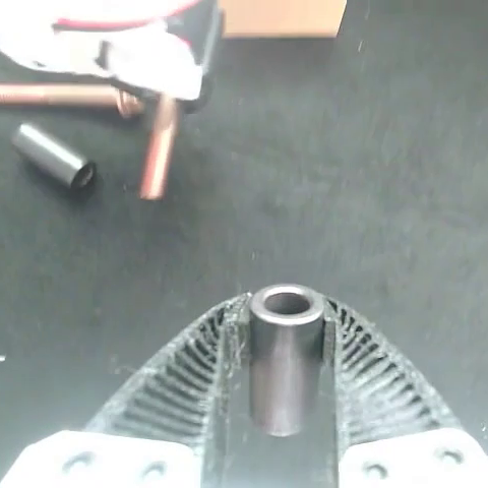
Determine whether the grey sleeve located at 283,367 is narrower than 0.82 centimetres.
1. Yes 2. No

2.

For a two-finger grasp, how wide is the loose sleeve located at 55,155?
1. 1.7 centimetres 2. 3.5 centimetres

1.

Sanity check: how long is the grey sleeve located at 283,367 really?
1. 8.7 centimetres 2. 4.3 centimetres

2.

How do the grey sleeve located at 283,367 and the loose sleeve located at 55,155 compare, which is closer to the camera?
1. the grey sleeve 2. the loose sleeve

1.

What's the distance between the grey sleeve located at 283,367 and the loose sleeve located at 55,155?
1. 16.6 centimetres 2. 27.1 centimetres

1.

